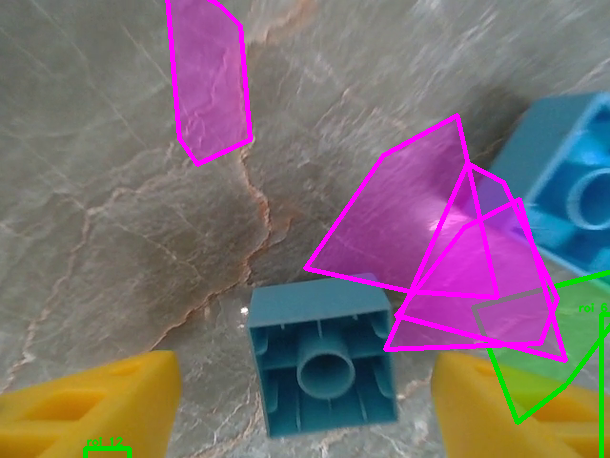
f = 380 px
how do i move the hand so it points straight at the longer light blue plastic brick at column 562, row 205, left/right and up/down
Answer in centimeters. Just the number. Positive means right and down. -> (+5, -4)
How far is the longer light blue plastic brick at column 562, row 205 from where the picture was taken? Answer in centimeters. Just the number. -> 8
